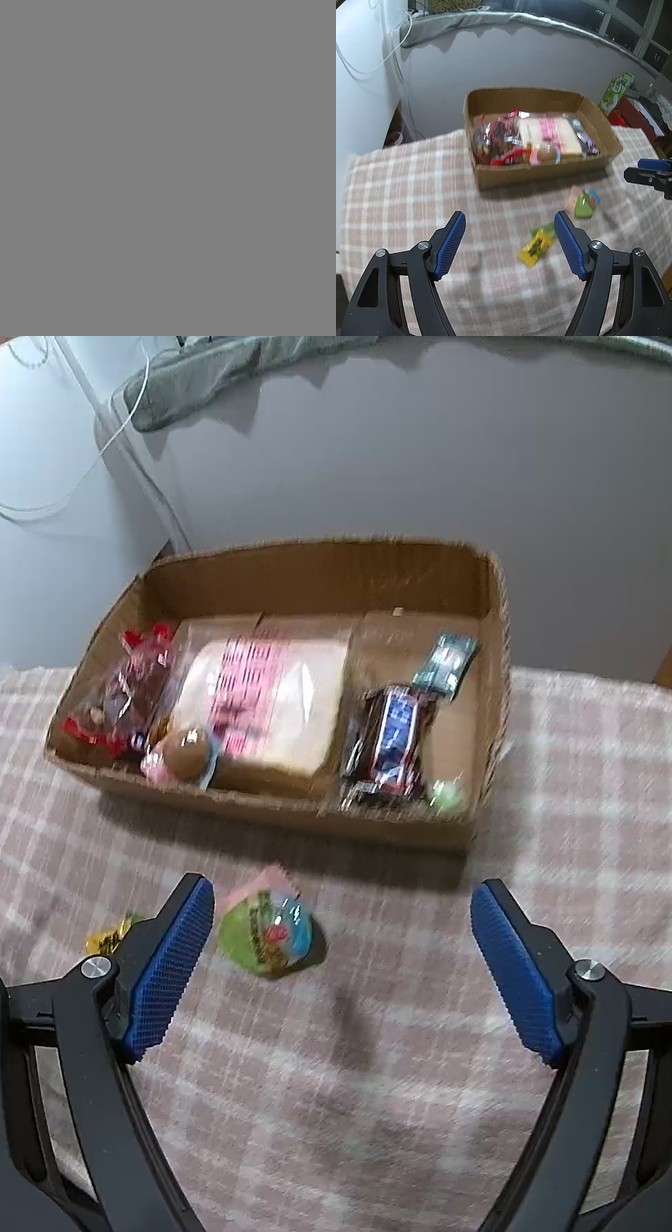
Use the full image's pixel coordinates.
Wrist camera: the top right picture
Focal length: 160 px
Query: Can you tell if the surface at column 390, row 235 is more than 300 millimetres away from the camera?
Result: no
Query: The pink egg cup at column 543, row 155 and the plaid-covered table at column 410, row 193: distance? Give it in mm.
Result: Somewhere around 209 millimetres.
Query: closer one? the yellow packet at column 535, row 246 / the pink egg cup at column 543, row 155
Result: I'd say the yellow packet.
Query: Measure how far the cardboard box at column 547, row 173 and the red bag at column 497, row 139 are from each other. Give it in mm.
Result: Approximately 83 millimetres.
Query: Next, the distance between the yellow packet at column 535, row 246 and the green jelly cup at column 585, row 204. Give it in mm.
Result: They're about 101 millimetres apart.
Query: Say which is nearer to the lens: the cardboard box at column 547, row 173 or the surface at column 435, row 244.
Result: The surface at column 435, row 244 sits closer.
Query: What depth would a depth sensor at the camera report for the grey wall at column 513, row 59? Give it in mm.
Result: 541 millimetres from the camera.
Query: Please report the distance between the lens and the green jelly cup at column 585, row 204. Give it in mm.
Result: 215 millimetres or so.
